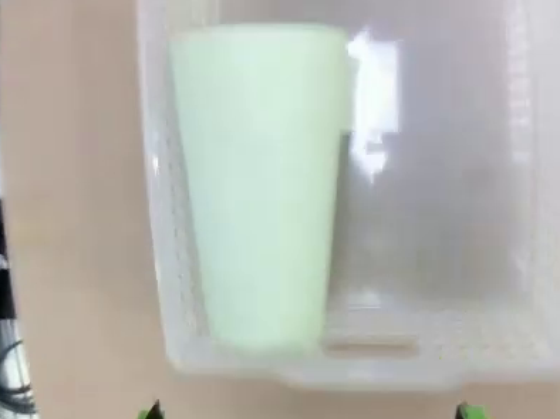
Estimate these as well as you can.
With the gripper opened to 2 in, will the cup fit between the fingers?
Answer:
no
